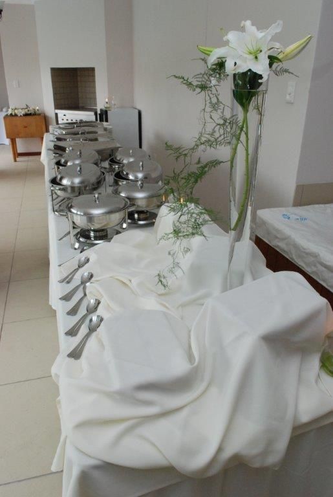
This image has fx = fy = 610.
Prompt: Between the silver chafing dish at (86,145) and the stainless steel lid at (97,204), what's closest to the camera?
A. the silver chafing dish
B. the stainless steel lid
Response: B

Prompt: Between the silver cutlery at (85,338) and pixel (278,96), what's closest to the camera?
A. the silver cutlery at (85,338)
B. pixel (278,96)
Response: A

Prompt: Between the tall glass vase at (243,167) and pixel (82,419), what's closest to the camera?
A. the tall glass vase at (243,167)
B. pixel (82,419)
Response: B

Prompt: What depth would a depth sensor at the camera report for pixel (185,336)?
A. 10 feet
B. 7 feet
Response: B

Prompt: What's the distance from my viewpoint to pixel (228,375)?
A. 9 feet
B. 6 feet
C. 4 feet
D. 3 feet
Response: B

